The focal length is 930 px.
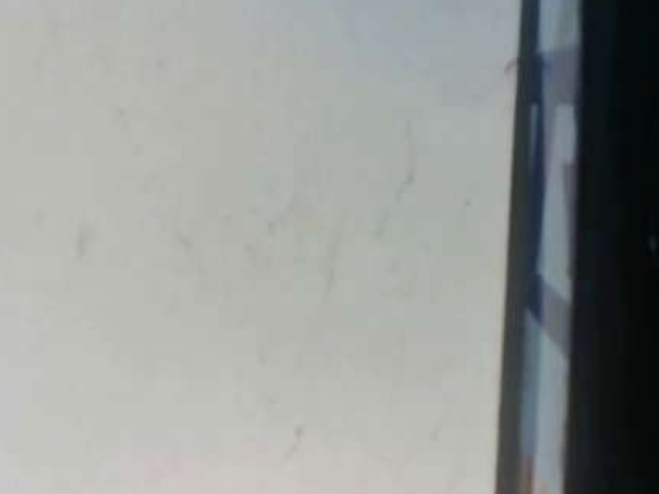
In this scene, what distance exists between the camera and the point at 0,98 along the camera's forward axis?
15.2cm

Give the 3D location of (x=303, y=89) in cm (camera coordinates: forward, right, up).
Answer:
(14.9, -0.4, 2.5)

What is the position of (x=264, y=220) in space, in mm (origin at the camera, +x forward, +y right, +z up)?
(152, -11, 4)

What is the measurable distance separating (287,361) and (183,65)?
1.99 inches

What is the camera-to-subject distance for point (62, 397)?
0.517 ft

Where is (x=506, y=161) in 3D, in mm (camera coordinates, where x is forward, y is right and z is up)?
(149, 28, 14)

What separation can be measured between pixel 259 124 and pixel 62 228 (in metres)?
0.036

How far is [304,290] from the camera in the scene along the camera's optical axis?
154 millimetres

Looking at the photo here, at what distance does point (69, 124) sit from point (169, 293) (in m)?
0.031

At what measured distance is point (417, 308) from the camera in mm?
153

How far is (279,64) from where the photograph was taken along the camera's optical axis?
0.149m

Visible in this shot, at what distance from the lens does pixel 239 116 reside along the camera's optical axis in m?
0.150

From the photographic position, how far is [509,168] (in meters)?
0.149

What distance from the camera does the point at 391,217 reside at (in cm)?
15.1

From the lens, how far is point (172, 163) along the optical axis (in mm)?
152

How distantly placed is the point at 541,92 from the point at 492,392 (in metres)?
0.050

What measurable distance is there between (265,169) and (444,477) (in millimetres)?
60
